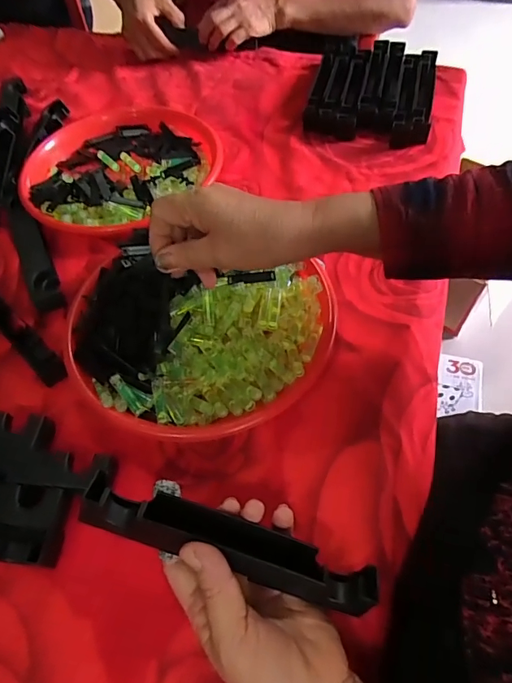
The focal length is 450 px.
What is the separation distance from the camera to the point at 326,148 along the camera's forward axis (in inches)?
23.92

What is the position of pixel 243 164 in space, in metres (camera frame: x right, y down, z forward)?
(-0.017, -0.234, 0.600)

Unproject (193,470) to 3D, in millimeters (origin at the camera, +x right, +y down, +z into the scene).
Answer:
(-52, 108, 379)

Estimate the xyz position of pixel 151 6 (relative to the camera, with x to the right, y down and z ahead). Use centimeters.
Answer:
(-16.7, -53.7, 72.4)

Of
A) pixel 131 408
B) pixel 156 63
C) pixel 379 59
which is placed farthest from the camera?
pixel 156 63

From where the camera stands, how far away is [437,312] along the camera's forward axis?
466 millimetres

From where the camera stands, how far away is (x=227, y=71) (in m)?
0.743

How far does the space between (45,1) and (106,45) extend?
311 mm

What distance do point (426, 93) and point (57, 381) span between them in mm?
636

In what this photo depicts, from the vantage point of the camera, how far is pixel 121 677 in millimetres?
309

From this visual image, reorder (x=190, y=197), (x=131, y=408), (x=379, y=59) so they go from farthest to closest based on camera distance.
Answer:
1. (x=379, y=59)
2. (x=131, y=408)
3. (x=190, y=197)

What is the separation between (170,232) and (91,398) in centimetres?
15.9

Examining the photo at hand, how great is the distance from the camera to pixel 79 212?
52.7 cm

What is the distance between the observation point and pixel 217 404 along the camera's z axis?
0.382 metres

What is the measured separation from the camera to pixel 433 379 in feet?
1.401

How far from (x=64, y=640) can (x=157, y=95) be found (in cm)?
71.8

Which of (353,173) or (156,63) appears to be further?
(156,63)

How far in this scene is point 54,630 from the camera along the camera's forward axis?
1.067ft

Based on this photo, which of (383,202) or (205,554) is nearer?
(205,554)

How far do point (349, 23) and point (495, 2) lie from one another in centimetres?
204.7

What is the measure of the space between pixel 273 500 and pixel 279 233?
0.206 meters

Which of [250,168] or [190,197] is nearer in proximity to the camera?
[190,197]

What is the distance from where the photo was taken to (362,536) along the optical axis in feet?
1.121
